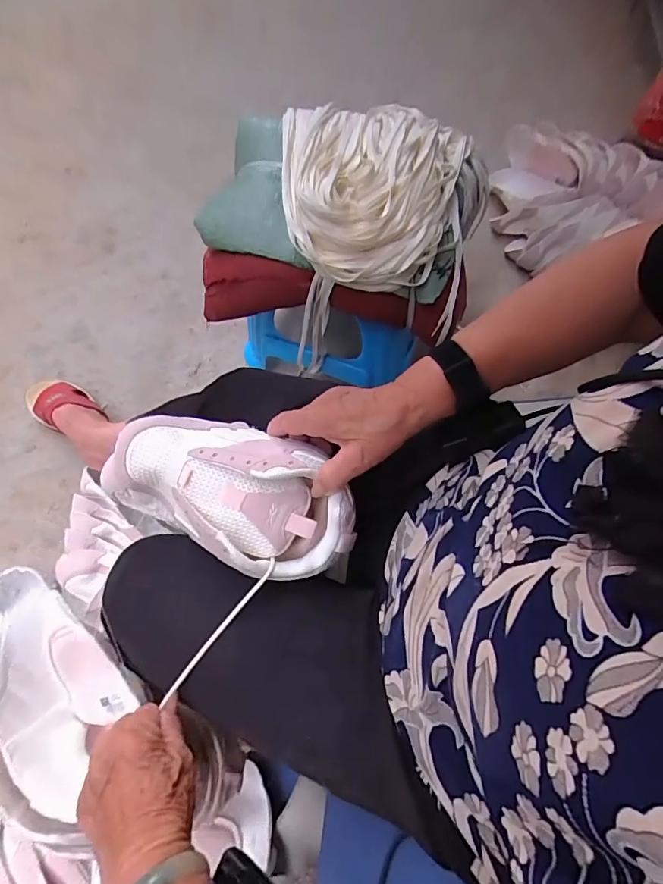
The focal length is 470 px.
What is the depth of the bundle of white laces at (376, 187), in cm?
61.9
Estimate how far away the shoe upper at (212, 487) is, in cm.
41.0
